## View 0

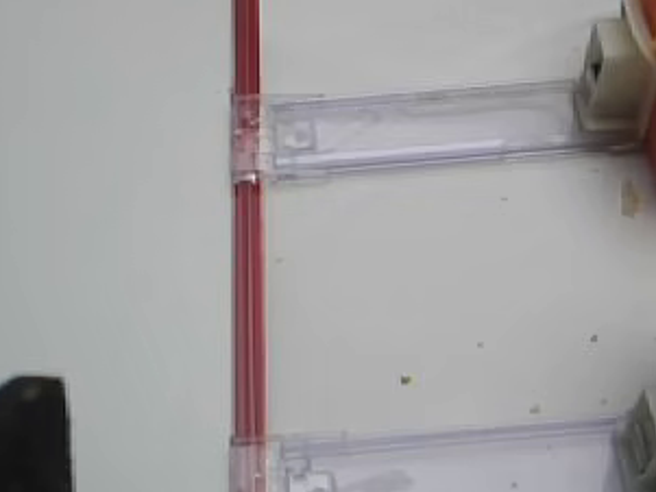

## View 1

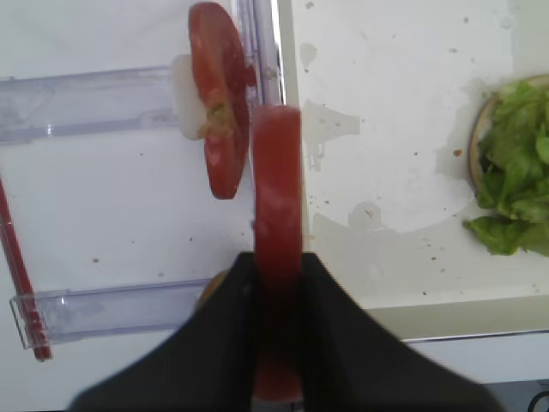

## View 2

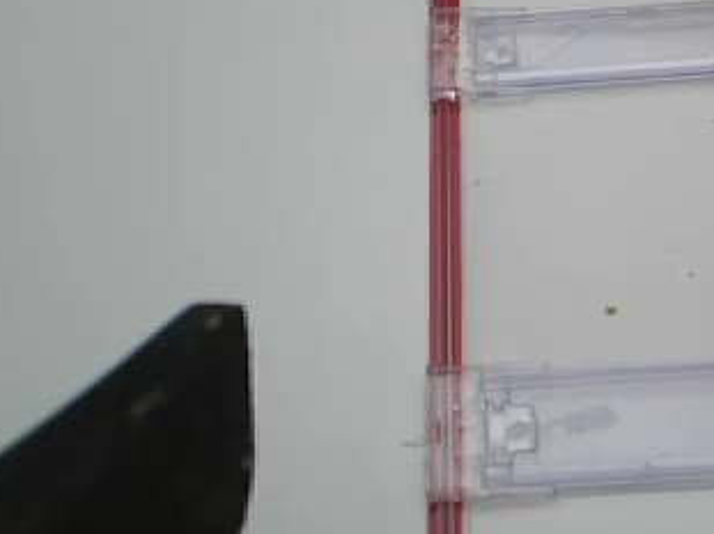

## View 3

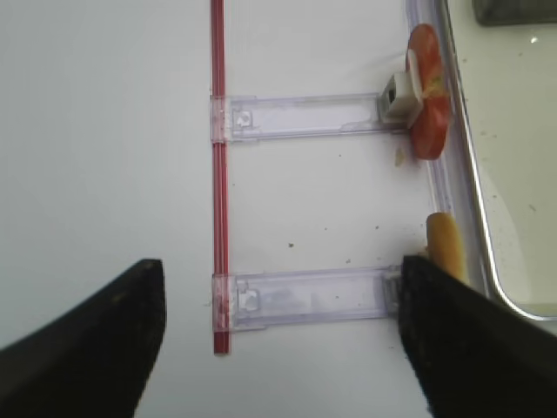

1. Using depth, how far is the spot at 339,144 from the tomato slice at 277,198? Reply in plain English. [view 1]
I get 6.0 in.
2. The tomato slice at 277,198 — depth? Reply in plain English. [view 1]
Estimated at 4.1 in.
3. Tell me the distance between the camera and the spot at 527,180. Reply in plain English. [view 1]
About 8.4 in from the camera.
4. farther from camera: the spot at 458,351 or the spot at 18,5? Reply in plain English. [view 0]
The spot at 18,5 sits farther back.
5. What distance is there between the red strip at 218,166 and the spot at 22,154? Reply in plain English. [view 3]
Around 6.0 in.
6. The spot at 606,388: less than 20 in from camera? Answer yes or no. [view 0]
yes
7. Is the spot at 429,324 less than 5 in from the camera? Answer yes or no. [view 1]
no
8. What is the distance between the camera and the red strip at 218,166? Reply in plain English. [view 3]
Somewhere near 13.0 in.
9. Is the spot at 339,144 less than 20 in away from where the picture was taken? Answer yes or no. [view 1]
yes
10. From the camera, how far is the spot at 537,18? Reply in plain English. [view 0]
It's about 17.0 in away.
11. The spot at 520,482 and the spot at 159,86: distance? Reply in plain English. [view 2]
They're about 7.7 in apart.
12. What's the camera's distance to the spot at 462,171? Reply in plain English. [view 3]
It's about 12.7 in away.
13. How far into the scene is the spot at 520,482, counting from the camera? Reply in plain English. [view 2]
Its depth is about 13.1 in.
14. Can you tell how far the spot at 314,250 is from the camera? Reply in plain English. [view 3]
Somewhere near 12.3 in.
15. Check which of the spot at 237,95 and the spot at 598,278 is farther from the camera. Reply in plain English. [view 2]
Probably the spot at 237,95.
